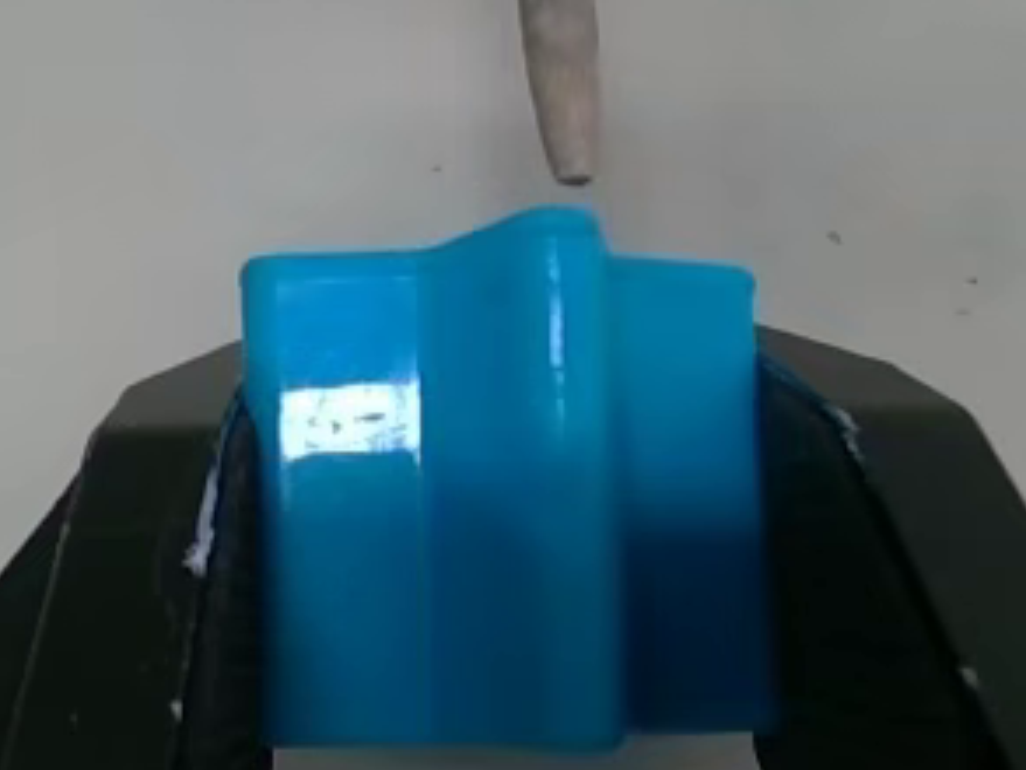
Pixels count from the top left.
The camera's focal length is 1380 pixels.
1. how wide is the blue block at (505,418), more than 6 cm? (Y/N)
N
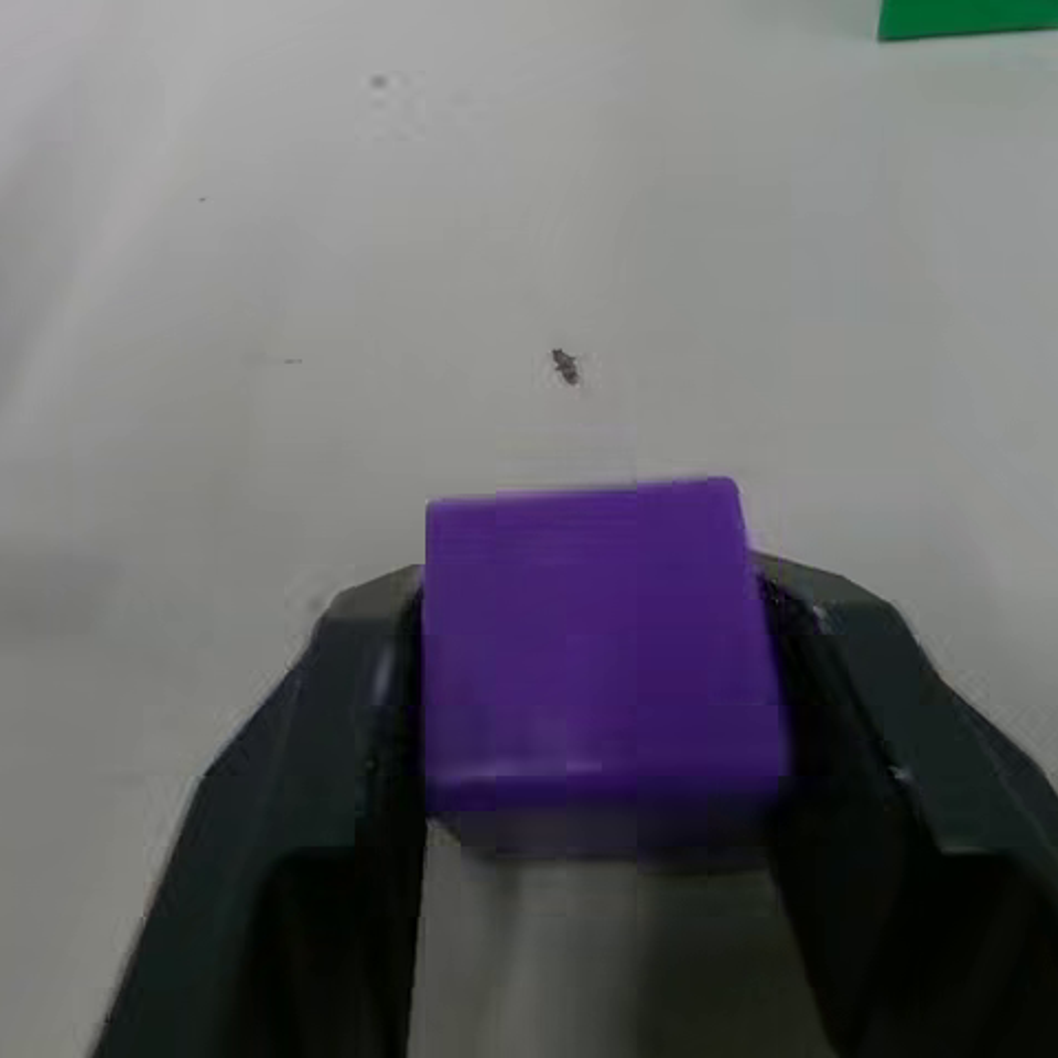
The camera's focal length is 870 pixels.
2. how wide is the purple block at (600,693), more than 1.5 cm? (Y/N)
Y
